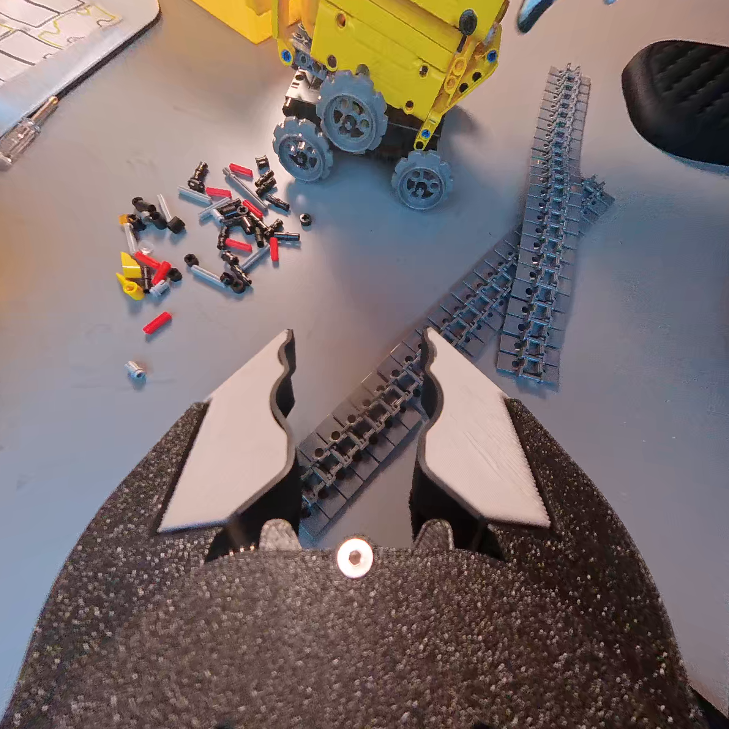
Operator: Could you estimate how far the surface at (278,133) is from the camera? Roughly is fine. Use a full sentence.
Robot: Seen from the camera, the surface at (278,133) lies at a depth of 19 centimetres.
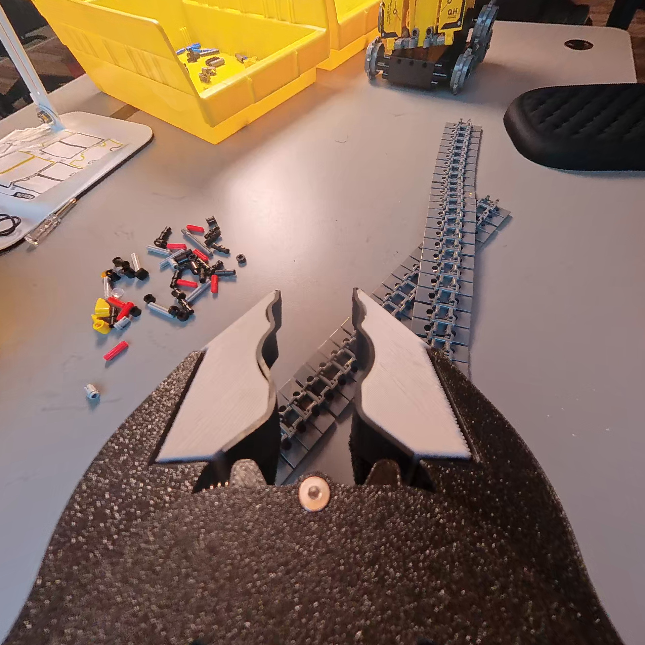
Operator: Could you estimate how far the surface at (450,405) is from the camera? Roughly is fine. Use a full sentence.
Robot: Seen from the camera, the surface at (450,405) lies at a depth of 8 centimetres.
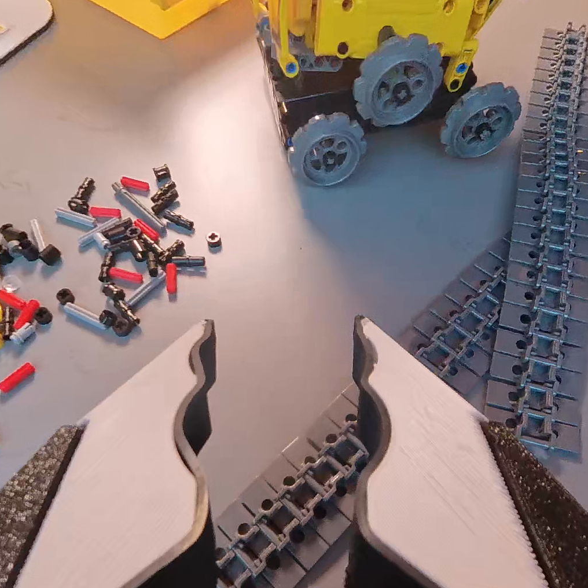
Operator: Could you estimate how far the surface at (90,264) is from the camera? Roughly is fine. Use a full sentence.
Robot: Seen from the camera, the surface at (90,264) lies at a depth of 24 centimetres.
